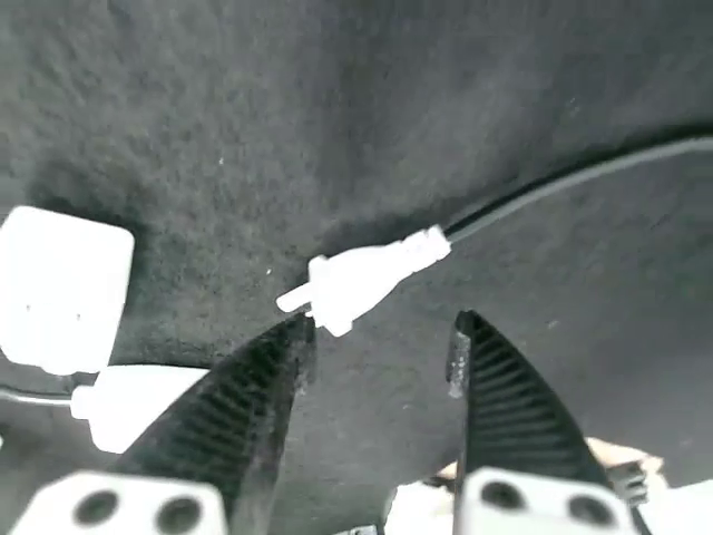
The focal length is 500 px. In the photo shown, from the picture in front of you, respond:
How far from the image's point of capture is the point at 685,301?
0.549ft

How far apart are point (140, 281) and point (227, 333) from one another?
3.3cm

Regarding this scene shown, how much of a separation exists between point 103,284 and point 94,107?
0.045 meters

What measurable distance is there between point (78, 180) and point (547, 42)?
119mm

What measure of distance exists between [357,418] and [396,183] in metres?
0.111

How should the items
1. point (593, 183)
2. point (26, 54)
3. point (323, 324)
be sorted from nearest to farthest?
point (26, 54) → point (593, 183) → point (323, 324)

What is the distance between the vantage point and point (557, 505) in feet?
0.244

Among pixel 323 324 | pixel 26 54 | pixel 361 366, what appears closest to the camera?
pixel 26 54

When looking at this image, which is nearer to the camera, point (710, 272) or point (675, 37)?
point (675, 37)

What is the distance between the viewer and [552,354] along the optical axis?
7.19 inches

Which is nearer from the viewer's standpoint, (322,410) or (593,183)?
(593,183)

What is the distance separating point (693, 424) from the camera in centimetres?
21.6

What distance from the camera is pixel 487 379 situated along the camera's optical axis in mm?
103

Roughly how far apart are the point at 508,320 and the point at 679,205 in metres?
0.060

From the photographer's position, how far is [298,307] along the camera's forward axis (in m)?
0.162

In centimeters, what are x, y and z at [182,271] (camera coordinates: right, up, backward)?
(-5.1, -0.3, -15.3)

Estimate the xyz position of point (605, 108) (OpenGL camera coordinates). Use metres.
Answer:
(0.062, 0.037, -0.124)

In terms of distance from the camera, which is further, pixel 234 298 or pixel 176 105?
pixel 234 298

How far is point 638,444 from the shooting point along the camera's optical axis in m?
0.225

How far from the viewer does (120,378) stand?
171 mm

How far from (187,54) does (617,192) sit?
0.116 m

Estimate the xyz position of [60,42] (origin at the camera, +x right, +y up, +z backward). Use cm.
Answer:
(-6.3, 4.8, -11.1)

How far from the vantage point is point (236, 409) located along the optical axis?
0.096 meters
